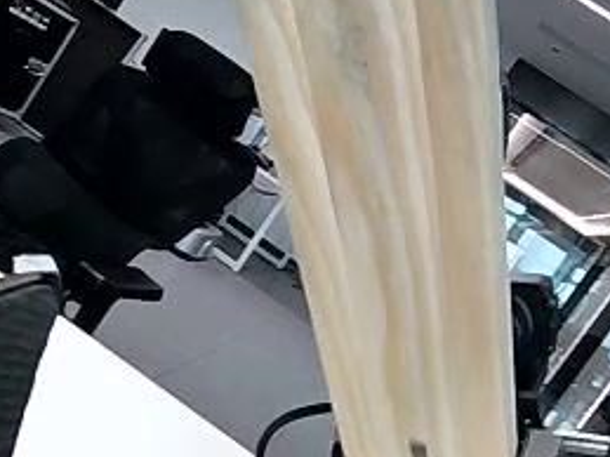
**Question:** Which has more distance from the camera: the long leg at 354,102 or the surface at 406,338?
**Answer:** surface at 406,338

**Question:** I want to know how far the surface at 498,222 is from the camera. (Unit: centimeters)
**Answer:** 12

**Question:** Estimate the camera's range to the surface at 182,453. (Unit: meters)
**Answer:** 0.65

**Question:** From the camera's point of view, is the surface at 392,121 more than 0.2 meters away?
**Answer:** no

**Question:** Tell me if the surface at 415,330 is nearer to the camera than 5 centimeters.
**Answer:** no

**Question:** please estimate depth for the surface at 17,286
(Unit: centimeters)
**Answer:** 9

